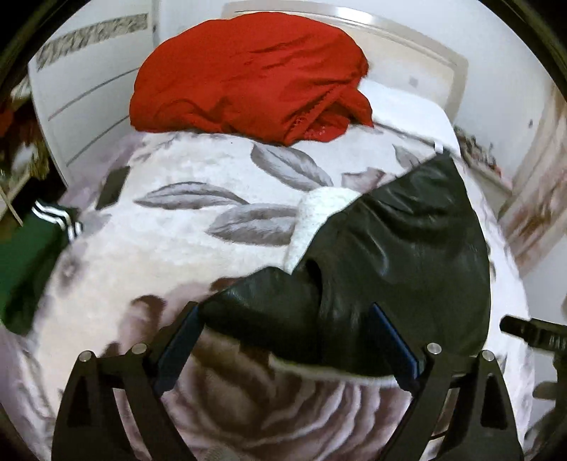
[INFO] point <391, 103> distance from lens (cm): 87
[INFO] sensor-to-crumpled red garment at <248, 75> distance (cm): 60
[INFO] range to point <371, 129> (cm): 79
